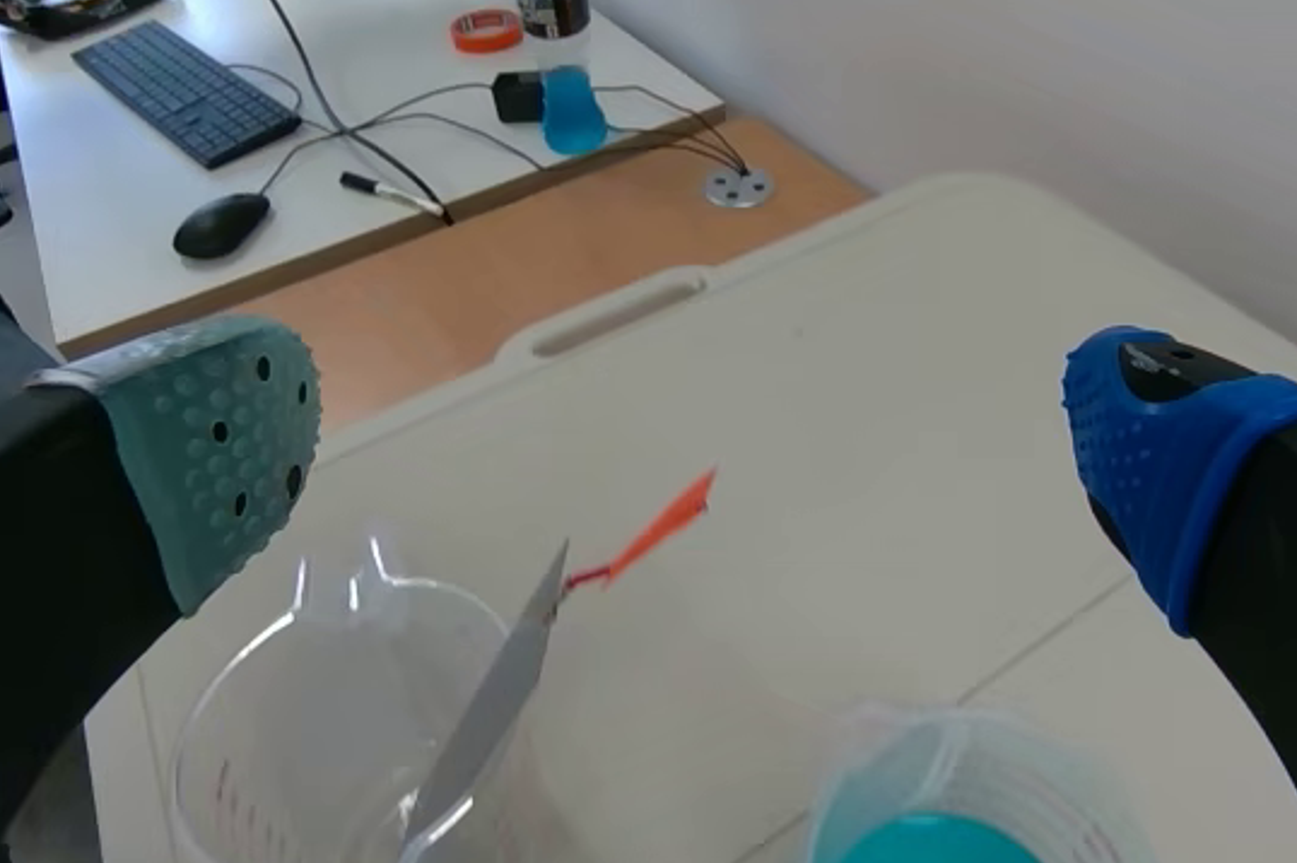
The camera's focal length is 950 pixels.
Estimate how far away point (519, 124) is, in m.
1.05
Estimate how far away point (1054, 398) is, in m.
0.46
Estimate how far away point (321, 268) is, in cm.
90.1
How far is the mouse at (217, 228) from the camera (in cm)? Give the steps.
True size ≈ 9.6 cm
Endpoints: (178, 255), (264, 197)
Apparent size = sqrt((264 - 178)^2 + (255 - 197)^2) = 104 px
Distance = focal length * true size / apparent size = 950 * 9.6 / 104 = 87.7 cm
